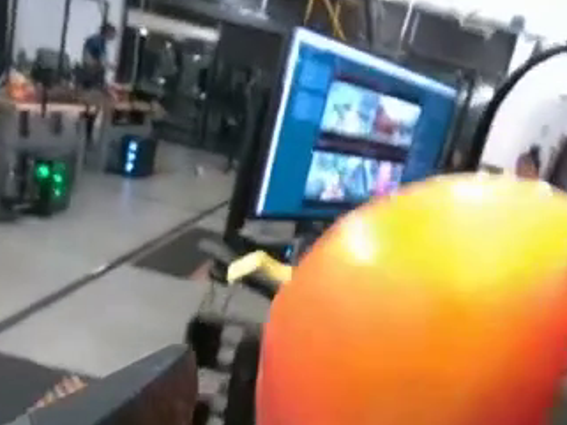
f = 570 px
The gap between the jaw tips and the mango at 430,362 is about 1.5 centimeters.
